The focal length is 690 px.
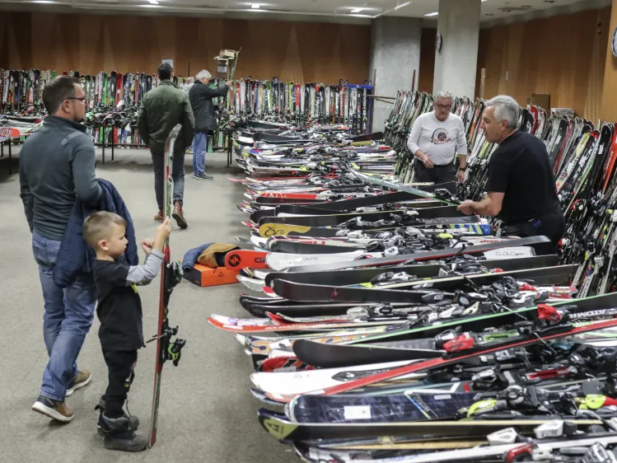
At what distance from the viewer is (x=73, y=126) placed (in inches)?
120

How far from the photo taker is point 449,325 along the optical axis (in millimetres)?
2598

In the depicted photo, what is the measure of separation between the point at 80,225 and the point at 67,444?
0.96 meters

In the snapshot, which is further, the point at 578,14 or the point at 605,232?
the point at 578,14

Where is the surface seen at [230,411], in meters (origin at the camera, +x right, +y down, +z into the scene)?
(-0.38, 0.88, 3.33)

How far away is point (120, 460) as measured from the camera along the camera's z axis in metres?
2.85

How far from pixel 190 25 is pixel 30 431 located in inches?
592

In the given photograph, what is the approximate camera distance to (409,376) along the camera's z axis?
2313mm

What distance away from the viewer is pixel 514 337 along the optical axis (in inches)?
95.2

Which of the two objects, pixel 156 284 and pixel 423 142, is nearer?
pixel 156 284

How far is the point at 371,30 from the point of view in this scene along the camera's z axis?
17224 mm

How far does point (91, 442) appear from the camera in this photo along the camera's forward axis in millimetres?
2980

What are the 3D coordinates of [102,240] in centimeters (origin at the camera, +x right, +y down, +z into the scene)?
(-83, 4, 274)

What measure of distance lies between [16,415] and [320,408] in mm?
1822

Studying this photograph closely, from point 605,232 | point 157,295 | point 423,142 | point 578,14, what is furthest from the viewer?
point 578,14

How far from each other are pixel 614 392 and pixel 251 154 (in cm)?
634

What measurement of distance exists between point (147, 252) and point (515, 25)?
15.5m

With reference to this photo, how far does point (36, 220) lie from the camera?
3.12 meters

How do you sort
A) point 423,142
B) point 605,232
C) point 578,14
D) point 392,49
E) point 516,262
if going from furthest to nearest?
point 392,49
point 578,14
point 423,142
point 605,232
point 516,262

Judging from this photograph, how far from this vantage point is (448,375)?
2274 millimetres

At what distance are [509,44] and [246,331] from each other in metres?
15.6

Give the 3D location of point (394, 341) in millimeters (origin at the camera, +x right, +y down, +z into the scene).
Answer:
(324, 412, 2579)

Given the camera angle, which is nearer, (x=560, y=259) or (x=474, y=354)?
(x=474, y=354)
